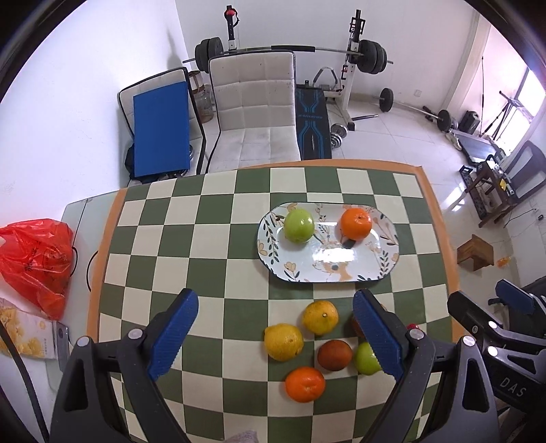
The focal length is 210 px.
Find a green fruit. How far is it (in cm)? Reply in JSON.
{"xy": [298, 222], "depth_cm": 35.9}
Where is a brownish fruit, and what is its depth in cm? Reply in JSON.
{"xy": [334, 355], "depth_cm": 27.0}
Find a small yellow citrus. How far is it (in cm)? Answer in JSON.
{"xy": [283, 339], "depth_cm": 28.1}
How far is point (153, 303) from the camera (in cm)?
35.7
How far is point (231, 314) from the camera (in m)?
0.349
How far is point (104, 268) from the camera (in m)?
0.388
